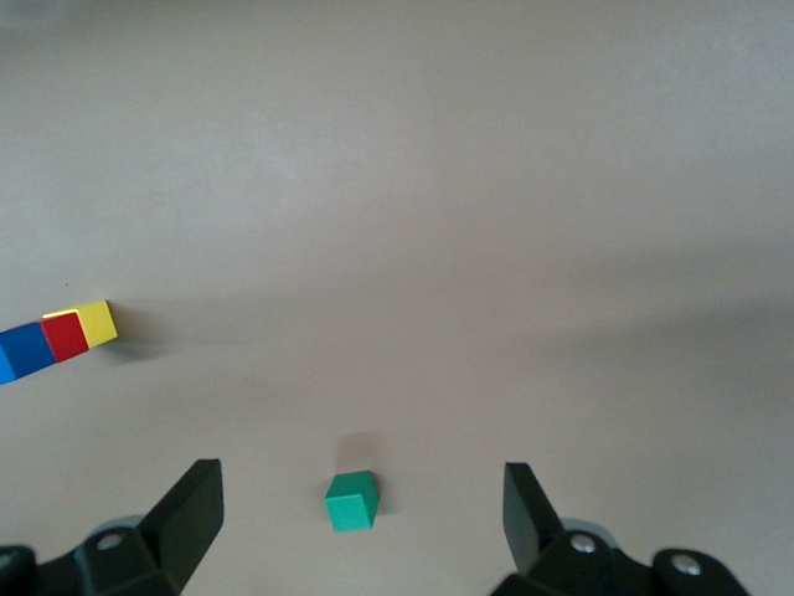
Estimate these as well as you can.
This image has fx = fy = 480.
Prompt: If a card slides sideways across the lens and the green cube at x=351, y=497 is still visible after the yellow cube at x=94, y=317 is hidden, which side did the card come from, left or right?
Response: left

Prompt: To keep a tool well away from the yellow cube at x=94, y=317, on which side of the green cube at x=351, y=497 should it wait, left or right in the image?
Response: right

Prompt: Panning which way, right or left, would bring the red block at x=65, y=334 through the centre of the view before it exits?
Response: left

Prompt: Compared with the spot now at the image centre, does the blue block at x=26, y=353 slip out of the picture later or earlier when the camera turns left?
Response: later

